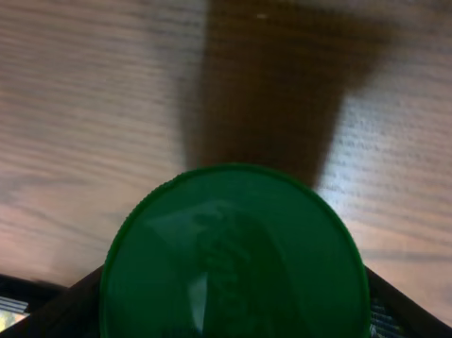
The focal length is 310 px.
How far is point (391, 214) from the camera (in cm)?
14.1
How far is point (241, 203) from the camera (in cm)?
7.8
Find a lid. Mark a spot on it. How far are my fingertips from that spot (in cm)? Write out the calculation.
Where the fingertips would meet: at (226, 278), depth ≈ 9.5 cm
Lid: at (234, 265), depth ≈ 7.4 cm
Ahead = object depth − fingertip depth = 7.4 − 9.5 = -2.1 cm
Right of the fingertips ≈ 0.2 cm
Down from the fingertips ≈ -1.1 cm
Total distance = √(ahead² + right² + down²) = √((-2.1)² + 0.2² + (-1.1)²) = 2.4 cm
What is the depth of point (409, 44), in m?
0.089
